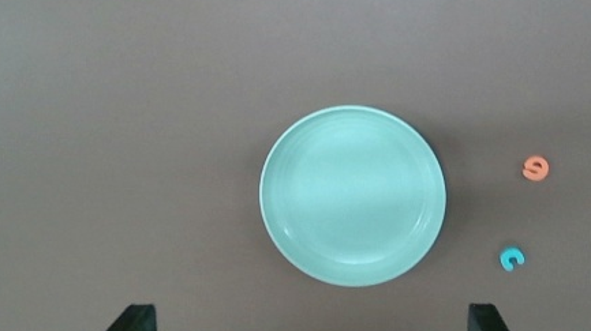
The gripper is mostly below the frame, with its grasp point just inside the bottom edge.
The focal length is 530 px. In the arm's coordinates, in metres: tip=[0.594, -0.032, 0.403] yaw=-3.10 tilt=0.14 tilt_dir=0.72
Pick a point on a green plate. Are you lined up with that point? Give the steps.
Green plate: at (352, 185)
Spot straight below the gripper: (377, 110)
Error right in the picture ≈ -0.030 m
Error up in the picture ≈ -0.086 m
Picture right, in the arm's axes = (cos(yaw), sin(yaw)) = (cos(-3.10), sin(-3.10)) = (-0.999, -0.042)
Picture up, in the arm's axes = (-sin(yaw), cos(yaw)) = (0.042, -0.999)
Move = error right × picture right + error up × picture up = -0.030 × (-0.999, -0.042) + (-0.086) × (0.042, -0.999) = (0.026, 0.087) m
New position = tip + move = (0.594, -0.032) + (0.026, 0.087) = (0.620, 0.055) m
Distance to move = √(0.026² + 0.087²) = 0.091 m
Lined up (within 0.02 m)? 0.091 ≥ 0.02, so no
